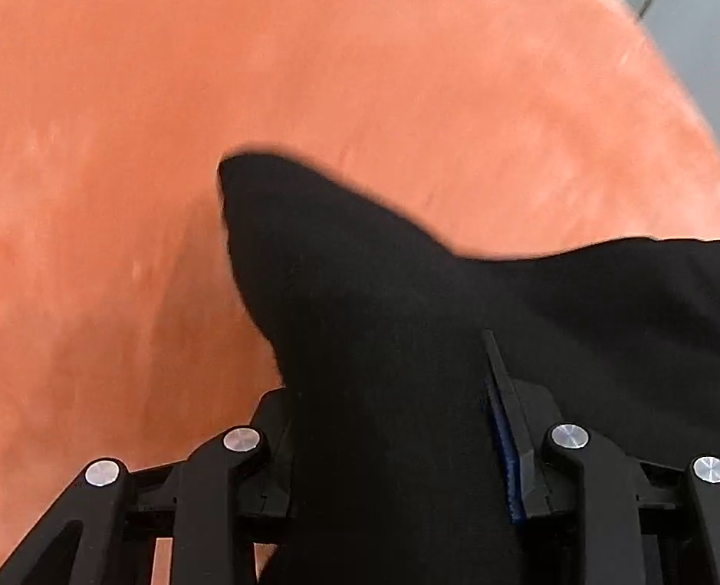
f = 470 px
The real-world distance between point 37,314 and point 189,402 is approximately 10.7 cm.
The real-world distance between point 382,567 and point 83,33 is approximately 47.7 cm.
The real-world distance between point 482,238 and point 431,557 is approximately 31.3 cm.
